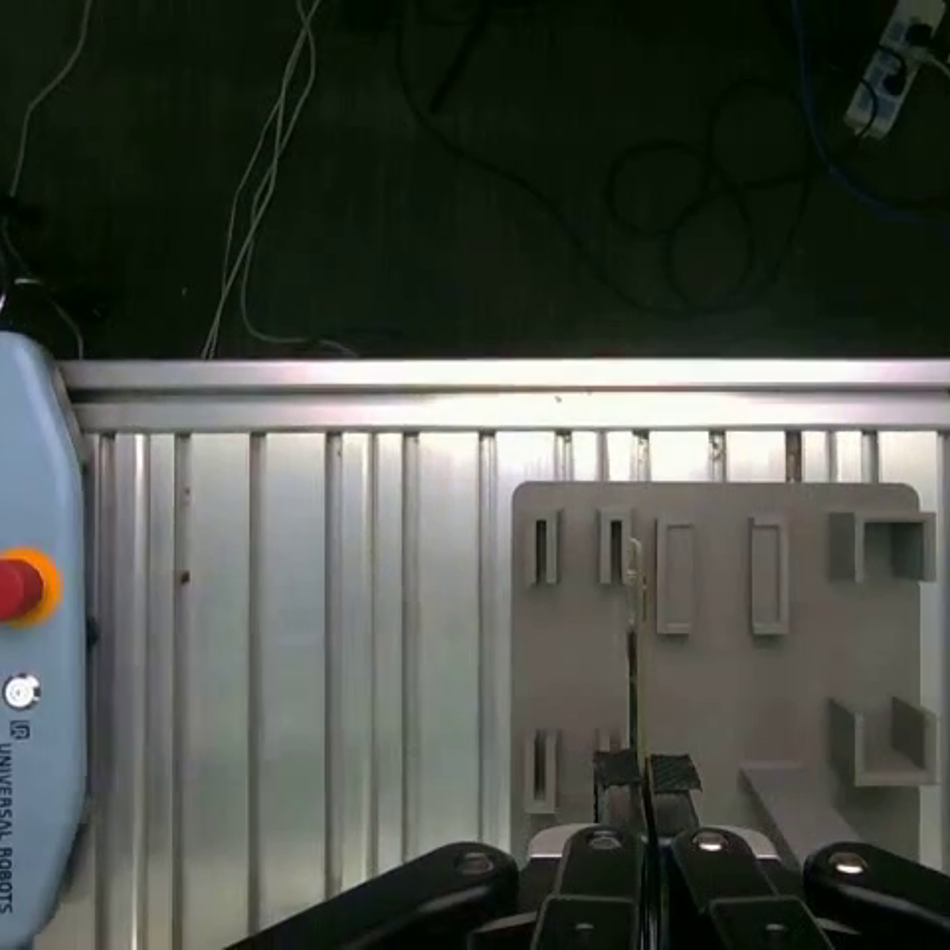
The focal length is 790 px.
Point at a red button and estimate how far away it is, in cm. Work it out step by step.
Position in the image: (2, 588)
Edge pixels: (3, 559), (3, 620)
Size in pixels = 620 - 559 = 61 px
True size: about 2.8 cm
Depth = focal length * true size / size in pixels = 790 * 2.8 / 61 = 36.3 cm
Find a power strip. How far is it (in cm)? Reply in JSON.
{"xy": [891, 60], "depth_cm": 122.8}
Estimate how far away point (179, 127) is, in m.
1.250
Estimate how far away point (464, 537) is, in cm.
40.7
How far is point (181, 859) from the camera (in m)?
0.402
